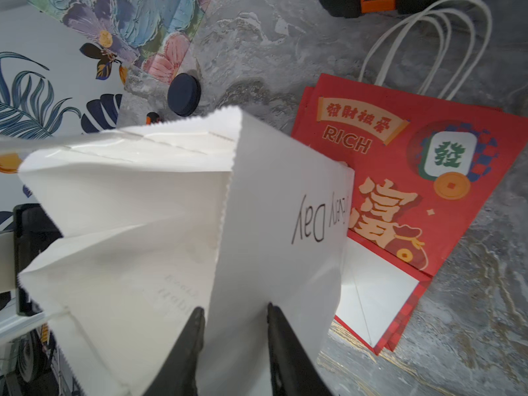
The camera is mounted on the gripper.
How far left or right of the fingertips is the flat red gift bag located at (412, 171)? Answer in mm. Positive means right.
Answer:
199
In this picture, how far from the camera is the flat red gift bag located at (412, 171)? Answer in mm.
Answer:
256
